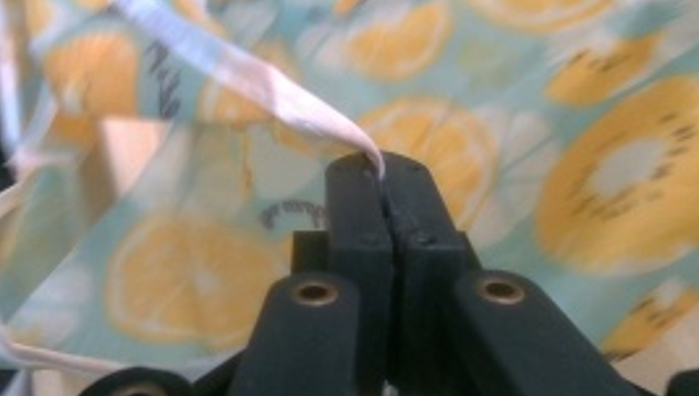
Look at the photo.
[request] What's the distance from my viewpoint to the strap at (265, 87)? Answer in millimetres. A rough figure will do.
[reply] 129
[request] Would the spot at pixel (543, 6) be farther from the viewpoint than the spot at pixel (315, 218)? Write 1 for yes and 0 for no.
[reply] 1
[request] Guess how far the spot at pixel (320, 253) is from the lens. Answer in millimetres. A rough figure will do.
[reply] 87
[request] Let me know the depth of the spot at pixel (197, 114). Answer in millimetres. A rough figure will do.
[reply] 154
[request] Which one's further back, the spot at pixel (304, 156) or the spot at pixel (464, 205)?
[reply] spot at pixel (464, 205)
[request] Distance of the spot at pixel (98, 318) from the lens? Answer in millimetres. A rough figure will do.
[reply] 167
